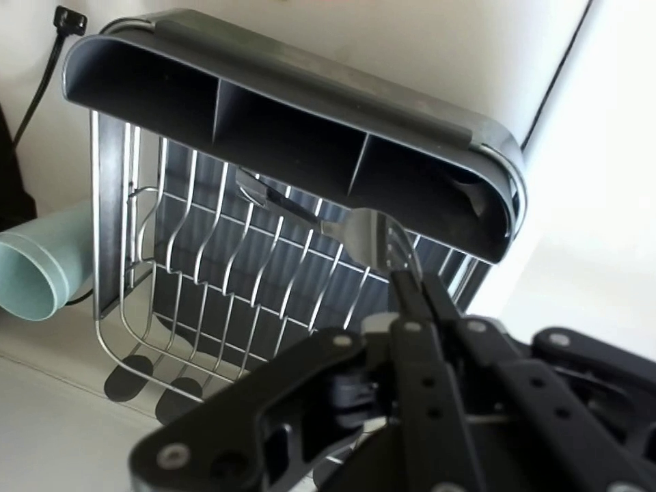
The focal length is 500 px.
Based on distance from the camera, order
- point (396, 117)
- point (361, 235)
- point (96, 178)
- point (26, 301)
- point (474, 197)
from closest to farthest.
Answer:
1. point (361, 235)
2. point (396, 117)
3. point (474, 197)
4. point (96, 178)
5. point (26, 301)

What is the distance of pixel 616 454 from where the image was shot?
76 mm

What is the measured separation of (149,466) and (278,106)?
1.068ft

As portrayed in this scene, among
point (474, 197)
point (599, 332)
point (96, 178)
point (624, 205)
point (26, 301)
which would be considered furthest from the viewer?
point (599, 332)

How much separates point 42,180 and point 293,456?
59.9 cm

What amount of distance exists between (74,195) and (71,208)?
72mm

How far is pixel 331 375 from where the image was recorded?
0.11 meters

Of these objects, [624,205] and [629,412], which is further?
[624,205]

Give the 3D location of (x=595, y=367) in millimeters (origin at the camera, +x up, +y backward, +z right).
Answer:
(-27, -111, 59)

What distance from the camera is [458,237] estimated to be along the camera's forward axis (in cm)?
31.9

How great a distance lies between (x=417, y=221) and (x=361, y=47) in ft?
0.59

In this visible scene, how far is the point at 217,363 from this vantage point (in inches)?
23.34

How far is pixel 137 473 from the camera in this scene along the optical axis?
0.08 metres

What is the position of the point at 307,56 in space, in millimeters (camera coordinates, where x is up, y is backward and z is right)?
(137, -363, -15)

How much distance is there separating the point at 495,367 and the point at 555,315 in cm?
66.4

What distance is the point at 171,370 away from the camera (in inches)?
22.59

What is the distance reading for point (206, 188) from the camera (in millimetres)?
480

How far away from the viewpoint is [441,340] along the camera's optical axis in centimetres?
13.2

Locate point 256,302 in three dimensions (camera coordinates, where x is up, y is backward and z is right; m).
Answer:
(-0.060, -0.533, -0.076)

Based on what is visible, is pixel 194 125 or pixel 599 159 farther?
pixel 599 159

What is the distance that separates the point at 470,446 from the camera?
0.08 meters

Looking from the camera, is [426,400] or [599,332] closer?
[426,400]

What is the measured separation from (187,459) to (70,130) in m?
0.55
